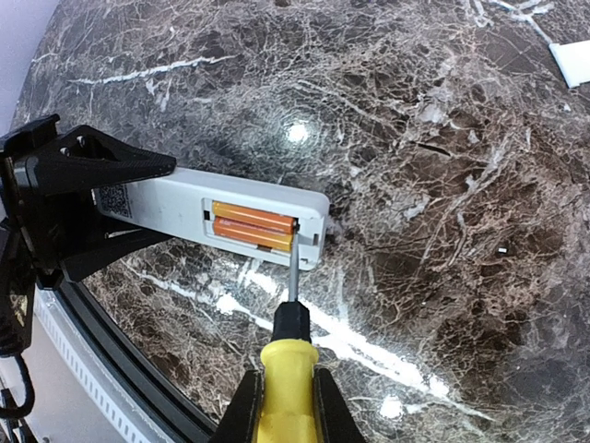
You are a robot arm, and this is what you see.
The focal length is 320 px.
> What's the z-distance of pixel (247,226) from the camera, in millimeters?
154
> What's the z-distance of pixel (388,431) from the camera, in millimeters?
148
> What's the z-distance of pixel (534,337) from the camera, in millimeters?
119
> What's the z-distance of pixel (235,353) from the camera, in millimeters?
192
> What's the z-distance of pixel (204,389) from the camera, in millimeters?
203
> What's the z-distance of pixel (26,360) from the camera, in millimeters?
373
